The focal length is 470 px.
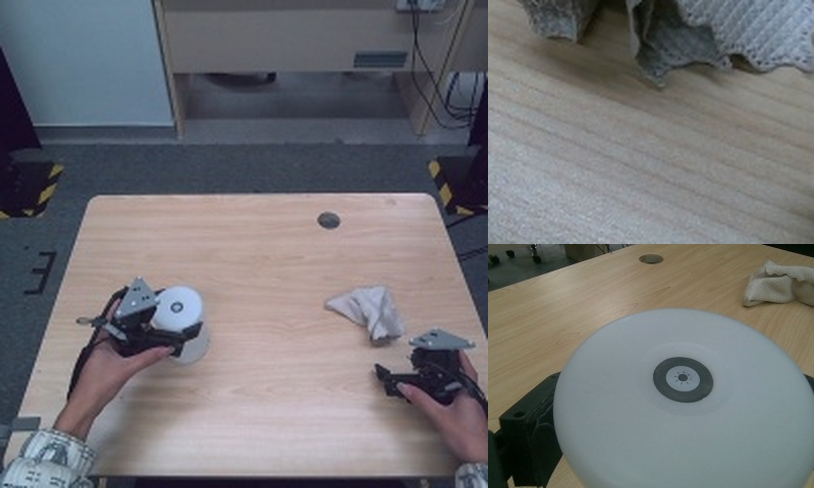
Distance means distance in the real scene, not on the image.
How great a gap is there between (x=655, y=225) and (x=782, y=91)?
47mm

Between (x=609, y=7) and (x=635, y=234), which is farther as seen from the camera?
(x=609, y=7)

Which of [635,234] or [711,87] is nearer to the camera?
[635,234]

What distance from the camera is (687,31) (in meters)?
0.12

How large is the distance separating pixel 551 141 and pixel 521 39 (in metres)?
0.03

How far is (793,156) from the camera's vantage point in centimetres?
11.1

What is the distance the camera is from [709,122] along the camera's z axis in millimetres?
113

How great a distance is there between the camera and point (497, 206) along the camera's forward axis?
0.319ft

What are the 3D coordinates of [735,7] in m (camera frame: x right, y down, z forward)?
(0.020, -0.028, 0.119)

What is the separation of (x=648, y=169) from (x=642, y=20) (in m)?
0.04

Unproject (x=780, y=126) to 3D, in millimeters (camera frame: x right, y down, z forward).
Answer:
(30, 1, 115)

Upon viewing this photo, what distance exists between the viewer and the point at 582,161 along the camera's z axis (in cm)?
10.5

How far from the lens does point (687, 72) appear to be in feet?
0.39

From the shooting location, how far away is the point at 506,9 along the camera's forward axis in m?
0.12

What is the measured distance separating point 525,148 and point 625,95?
27mm

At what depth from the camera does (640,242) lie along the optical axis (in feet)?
0.32

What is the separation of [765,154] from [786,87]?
2.0 cm

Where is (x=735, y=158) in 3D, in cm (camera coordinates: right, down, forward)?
(1.9, 0.8, 10.9)

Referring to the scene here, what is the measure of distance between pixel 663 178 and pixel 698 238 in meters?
0.01

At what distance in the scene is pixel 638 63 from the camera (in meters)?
0.12
